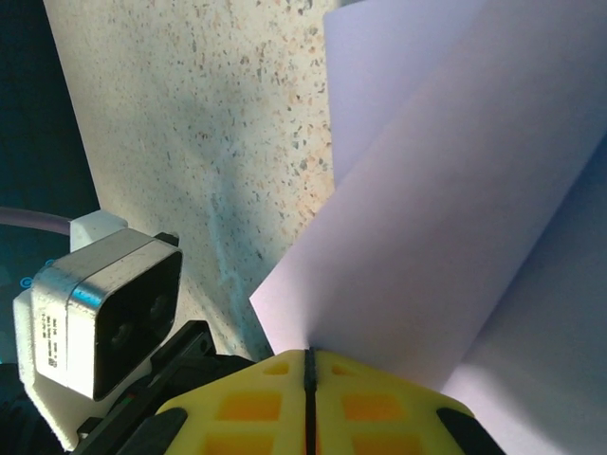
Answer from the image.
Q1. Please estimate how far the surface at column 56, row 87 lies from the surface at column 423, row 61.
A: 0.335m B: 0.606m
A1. B

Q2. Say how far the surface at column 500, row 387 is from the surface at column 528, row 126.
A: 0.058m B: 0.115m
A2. A

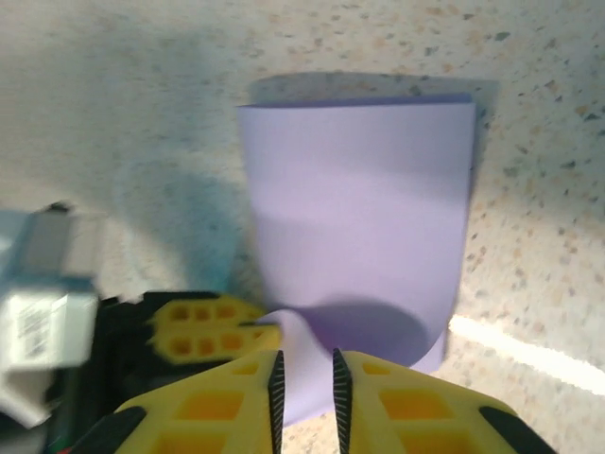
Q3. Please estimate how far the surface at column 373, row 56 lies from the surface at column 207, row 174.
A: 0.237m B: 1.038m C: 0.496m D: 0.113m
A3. D

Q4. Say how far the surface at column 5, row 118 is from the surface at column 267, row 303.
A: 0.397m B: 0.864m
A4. A

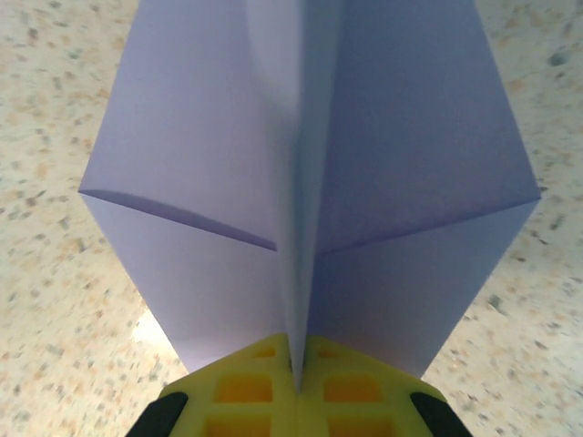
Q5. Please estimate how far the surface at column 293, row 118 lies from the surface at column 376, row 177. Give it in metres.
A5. 0.025m

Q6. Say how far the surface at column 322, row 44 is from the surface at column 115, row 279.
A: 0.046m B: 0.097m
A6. B

